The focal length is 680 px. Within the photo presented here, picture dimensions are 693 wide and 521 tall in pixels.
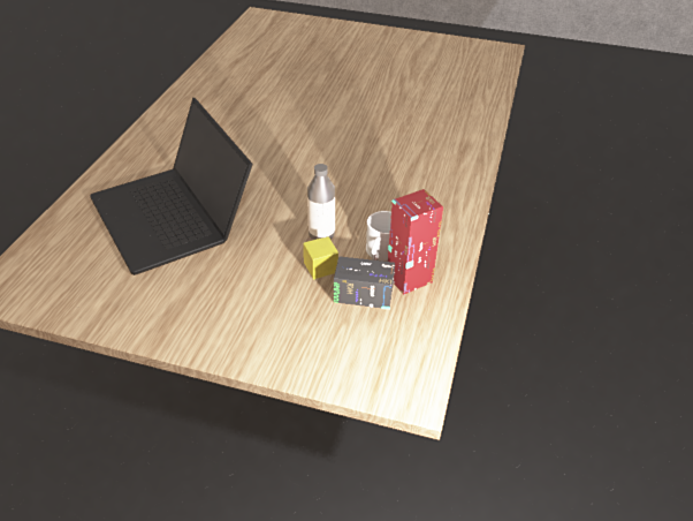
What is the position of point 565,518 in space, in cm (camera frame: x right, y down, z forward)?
(57.3, 67.2, 176.1)

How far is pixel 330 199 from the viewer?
1508mm

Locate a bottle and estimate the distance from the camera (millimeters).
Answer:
(321,204), 1505 millimeters

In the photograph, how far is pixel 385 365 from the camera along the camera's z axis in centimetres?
131.3

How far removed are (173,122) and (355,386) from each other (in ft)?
3.49

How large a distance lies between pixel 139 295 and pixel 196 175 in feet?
1.20

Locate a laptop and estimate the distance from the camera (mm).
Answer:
(179, 198), 1671 mm

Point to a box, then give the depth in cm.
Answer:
[364,282], 138.2 cm

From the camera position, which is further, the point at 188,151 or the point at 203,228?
the point at 188,151

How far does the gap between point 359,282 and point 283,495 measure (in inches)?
28.95

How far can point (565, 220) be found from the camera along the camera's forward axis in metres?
2.67

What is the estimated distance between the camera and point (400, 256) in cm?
140.8

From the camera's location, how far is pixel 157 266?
1.50 meters

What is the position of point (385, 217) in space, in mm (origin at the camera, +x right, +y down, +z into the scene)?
(88, -99, 1546)

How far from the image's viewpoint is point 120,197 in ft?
5.48

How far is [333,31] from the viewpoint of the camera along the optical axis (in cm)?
242.2

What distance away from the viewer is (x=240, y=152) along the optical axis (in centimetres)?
150.0

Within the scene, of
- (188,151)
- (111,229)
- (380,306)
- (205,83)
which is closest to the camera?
(380,306)

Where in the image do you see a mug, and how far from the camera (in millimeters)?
(378, 240), 1478 millimeters

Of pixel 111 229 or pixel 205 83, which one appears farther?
pixel 205 83

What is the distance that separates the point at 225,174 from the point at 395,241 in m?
0.44
